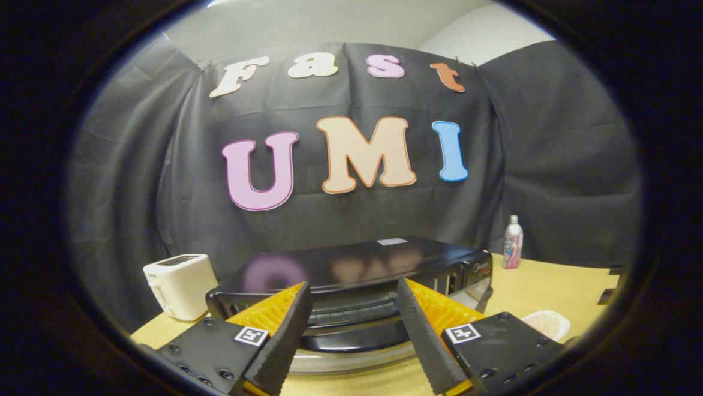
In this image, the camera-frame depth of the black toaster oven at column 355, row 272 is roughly 8.0 inches.
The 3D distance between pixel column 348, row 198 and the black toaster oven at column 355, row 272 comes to 18.4 inches.
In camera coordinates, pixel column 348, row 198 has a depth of 26.0 inches.
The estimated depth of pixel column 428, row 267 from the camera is 7.3 inches.
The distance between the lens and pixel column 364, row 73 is 27.5 inches.
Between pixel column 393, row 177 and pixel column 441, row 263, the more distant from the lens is pixel column 393, row 177.
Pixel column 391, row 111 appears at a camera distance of 27.7 inches.
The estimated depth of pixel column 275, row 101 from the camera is 25.3 inches.
